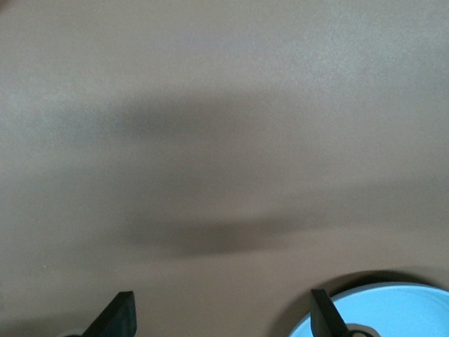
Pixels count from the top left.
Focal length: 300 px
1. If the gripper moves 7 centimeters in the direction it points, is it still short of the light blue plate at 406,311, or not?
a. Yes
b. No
a
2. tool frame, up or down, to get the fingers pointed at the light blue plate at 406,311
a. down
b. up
a
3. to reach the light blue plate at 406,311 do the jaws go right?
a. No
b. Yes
b
